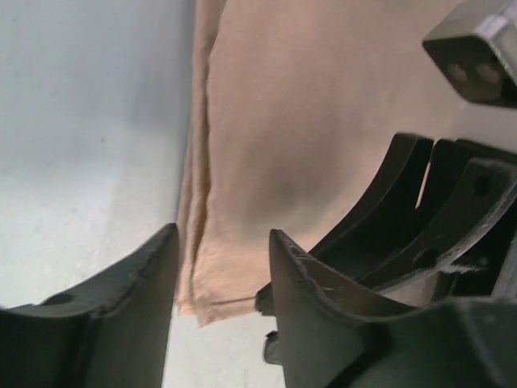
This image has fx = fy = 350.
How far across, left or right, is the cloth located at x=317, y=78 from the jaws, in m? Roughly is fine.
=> Probably 0.06 m to the right.
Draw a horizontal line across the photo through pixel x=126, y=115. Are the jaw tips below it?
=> Yes.
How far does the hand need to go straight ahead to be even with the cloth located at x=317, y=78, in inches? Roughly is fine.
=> 4 in from the fingertips.
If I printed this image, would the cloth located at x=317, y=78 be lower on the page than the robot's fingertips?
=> No.
